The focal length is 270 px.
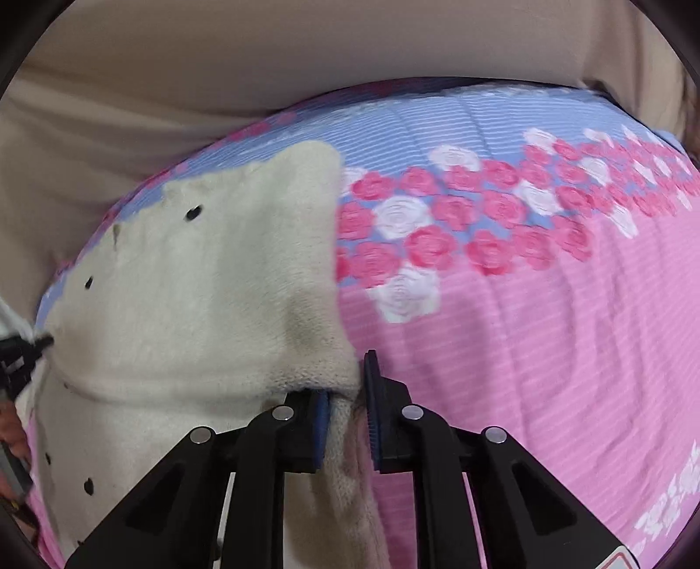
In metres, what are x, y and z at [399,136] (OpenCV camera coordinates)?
(0.043, -0.139, 0.209)

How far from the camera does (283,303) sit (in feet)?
0.427

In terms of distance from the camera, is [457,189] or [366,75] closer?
[457,189]

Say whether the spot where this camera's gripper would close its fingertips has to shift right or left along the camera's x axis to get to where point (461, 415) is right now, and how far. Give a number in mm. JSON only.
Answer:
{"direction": "right", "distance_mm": 48}

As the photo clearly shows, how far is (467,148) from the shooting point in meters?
0.186

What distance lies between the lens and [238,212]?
0.186 metres

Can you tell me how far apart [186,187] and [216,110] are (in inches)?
6.58

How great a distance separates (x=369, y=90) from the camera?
29.0 centimetres

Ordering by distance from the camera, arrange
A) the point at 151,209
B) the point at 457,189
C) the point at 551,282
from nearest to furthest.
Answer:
1. the point at 551,282
2. the point at 457,189
3. the point at 151,209

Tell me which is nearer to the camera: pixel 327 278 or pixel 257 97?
pixel 327 278

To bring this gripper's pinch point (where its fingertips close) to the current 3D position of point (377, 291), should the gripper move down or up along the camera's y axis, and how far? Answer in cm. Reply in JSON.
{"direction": "up", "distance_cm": 3.7}

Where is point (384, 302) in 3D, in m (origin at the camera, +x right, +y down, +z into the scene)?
(0.018, 0.005, 0.142)

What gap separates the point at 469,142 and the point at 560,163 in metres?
0.085

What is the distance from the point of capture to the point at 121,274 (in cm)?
20.7

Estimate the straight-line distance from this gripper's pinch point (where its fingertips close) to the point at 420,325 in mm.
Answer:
39

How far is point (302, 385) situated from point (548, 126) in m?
0.308

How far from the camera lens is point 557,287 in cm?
12.0

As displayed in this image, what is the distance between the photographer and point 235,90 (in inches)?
10.18

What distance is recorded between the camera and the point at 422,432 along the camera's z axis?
0.220 ft

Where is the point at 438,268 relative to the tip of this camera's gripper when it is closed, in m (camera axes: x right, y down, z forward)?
(0.048, -0.050, 0.016)

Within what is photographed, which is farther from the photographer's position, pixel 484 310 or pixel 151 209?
pixel 151 209

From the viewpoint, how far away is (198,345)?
5.46 inches

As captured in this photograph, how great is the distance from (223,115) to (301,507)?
17.72 inches

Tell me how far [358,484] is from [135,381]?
0.527ft

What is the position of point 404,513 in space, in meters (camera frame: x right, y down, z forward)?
(0.023, 0.096, 0.086)

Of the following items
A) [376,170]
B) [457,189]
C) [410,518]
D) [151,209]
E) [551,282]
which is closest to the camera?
[410,518]

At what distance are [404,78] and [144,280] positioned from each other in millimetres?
374
